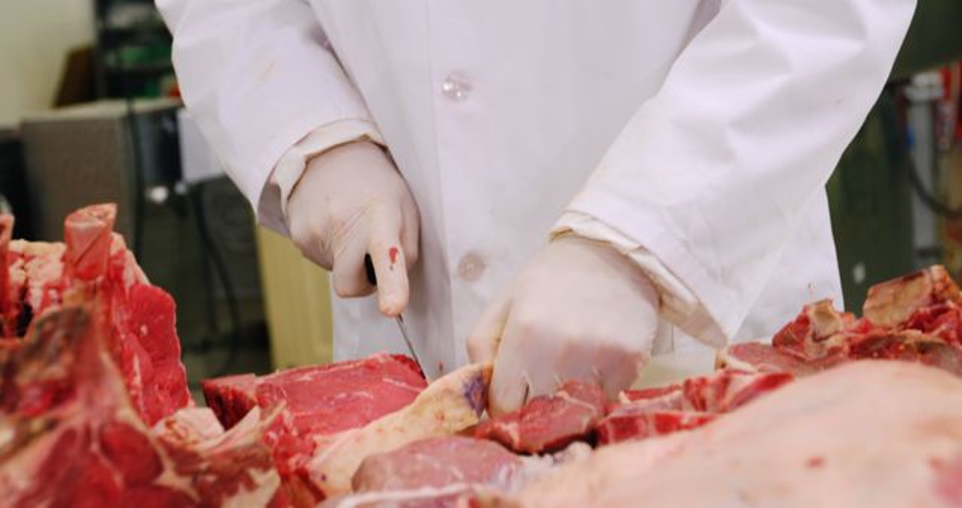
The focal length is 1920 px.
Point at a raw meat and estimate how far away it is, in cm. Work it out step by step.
Position in the image: (322, 393)
Opposite edges: (205, 399), (424, 384)
Size in the image = √((424 − 205)² + (399 − 384)²) = 220 px
Real size ≈ 15.3 cm
Distance = focal length × real size ÷ size in the image = 1920 × 15.3 ÷ 220 = 133.5 cm
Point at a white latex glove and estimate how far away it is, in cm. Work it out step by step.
Position in the image: (567, 323)
Opposite edges: (474, 361), (647, 278)
Size in the image = √((647 − 474)² + (361 − 278)²) = 192 px
Real size ≈ 13.9 cm
Distance = focal length × real size ÷ size in the image = 1920 × 13.9 ÷ 192 = 139.0 cm
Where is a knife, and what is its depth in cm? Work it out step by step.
Position in the image: (397, 317)
Opposite edges: (364, 254), (429, 381)
Size in the image = √((429 − 364)² + (381 − 254)²) = 143 px
Real size ≈ 12.0 cm
Distance = focal length × real size ÷ size in the image = 1920 × 12.0 ÷ 143 = 161.1 cm
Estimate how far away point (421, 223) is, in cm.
175.2
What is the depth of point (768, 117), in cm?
150.5
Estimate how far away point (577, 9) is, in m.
1.672
